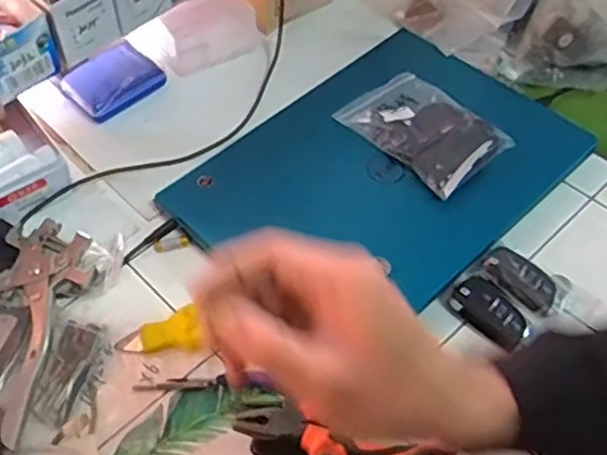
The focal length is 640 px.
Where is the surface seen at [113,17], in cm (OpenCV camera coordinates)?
(-16.3, -17.9, 54.5)

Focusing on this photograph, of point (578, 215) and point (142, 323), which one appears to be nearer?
point (142, 323)

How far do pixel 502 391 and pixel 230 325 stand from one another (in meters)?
0.126

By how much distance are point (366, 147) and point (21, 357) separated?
35.5cm

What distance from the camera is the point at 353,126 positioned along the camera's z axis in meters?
0.623

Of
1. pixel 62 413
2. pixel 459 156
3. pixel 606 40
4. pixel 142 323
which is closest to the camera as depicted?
pixel 62 413

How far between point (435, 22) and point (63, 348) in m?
0.513

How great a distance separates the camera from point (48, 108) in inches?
25.46

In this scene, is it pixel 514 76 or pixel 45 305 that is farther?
pixel 514 76

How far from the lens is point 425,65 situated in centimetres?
67.9

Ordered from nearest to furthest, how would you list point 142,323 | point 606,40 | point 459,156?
point 142,323 → point 459,156 → point 606,40

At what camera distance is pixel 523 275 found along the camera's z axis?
0.543m

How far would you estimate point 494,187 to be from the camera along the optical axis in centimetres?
59.9

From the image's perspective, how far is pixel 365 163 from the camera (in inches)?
24.20

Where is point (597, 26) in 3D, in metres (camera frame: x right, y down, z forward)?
(0.283, -0.194, 0.666)

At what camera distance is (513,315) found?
52.6 cm

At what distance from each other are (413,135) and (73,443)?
0.394 m

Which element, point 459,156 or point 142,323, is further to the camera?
point 459,156

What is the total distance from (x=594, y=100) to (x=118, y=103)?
0.472 metres

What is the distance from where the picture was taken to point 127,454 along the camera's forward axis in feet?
1.493

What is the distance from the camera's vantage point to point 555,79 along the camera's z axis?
70.3cm

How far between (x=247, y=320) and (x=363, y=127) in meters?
0.371

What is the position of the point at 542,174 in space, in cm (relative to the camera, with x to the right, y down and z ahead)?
(21.2, -4.7, 60.4)
